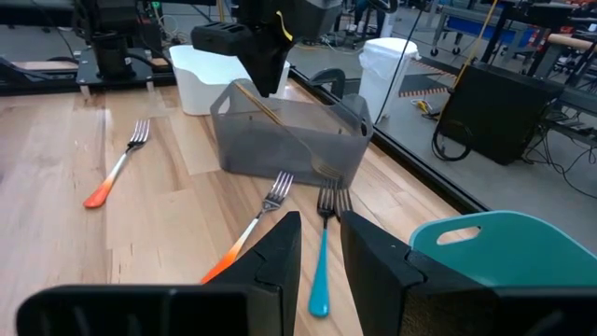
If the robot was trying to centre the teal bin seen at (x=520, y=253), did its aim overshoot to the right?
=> no
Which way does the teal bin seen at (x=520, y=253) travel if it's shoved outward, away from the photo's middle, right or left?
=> right
